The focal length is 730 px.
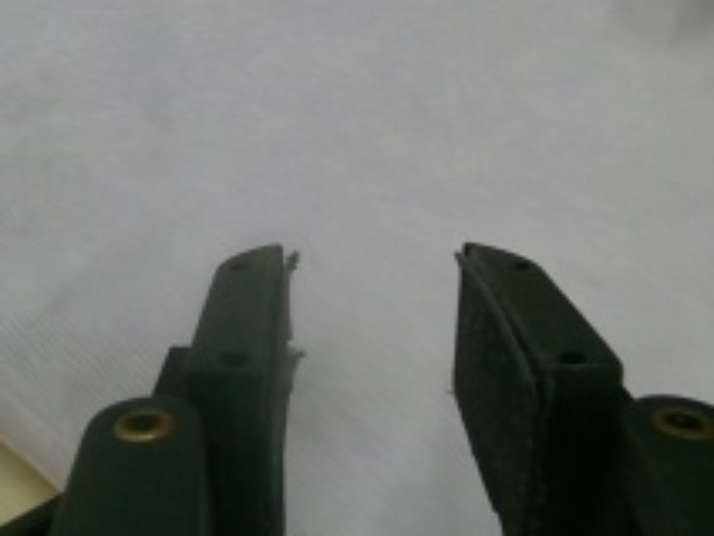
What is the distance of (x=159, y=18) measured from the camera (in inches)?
8.51

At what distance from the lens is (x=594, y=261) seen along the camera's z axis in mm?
218

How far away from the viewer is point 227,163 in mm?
193

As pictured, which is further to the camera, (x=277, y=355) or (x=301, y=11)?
(x=301, y=11)

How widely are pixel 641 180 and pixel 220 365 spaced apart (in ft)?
0.674

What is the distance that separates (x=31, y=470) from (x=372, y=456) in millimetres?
70

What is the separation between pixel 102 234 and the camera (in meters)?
0.169

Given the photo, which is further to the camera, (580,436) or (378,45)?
(378,45)

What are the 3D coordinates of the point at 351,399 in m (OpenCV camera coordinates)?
(-0.001, 0.030, 0.167)

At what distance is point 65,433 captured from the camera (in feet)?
0.465

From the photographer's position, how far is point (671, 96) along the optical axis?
11.08 inches

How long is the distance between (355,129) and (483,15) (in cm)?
9.0

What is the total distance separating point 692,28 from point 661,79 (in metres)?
0.047

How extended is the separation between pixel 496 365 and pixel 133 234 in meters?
0.113

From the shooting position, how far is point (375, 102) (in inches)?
8.91

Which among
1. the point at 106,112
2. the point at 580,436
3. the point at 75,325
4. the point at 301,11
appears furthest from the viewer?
the point at 301,11

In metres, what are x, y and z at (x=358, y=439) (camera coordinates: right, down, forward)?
(0.000, 0.038, 0.162)

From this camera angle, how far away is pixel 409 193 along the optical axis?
209 mm

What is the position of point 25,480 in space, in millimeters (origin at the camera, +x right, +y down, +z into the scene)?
(-63, 40, 135)

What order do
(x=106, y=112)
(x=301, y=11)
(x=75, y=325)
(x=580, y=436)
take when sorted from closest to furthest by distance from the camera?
(x=580, y=436) < (x=75, y=325) < (x=106, y=112) < (x=301, y=11)

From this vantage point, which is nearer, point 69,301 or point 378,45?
point 69,301

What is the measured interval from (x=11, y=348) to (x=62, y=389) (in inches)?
0.55

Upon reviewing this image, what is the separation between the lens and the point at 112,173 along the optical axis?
0.180 metres
